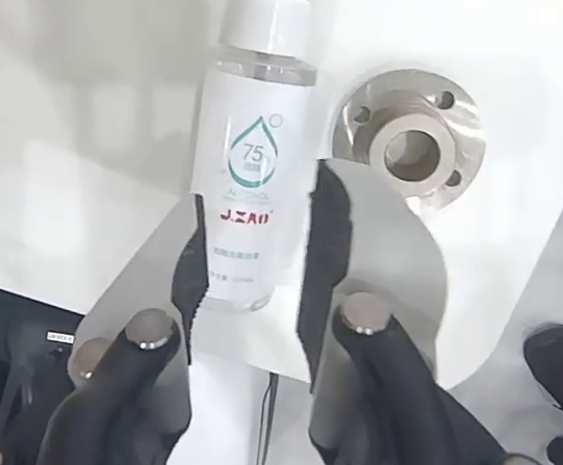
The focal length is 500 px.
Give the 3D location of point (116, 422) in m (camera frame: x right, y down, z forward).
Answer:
(-0.025, 0.028, 0.073)

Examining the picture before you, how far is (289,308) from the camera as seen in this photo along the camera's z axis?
9.14 inches

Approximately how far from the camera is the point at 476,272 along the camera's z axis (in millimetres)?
213

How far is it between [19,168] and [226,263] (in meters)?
0.12

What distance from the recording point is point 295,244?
0.722 feet

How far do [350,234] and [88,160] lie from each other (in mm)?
157

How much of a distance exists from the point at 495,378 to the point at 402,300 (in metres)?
0.96

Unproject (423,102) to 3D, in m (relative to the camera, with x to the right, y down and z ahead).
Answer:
(0.051, -0.047, 0.183)

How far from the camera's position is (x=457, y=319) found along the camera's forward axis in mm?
223

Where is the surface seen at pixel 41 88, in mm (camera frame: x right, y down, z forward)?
(-106, -62, 210)

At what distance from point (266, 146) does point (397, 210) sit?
0.07m

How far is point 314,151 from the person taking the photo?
205mm

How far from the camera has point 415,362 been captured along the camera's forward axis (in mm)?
82

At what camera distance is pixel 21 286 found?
0.25 metres

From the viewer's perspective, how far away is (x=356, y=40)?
185mm

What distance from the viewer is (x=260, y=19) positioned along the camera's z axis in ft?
0.54

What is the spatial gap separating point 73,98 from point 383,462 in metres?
0.20

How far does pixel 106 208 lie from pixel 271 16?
11.8 centimetres

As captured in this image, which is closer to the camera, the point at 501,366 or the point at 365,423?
the point at 365,423
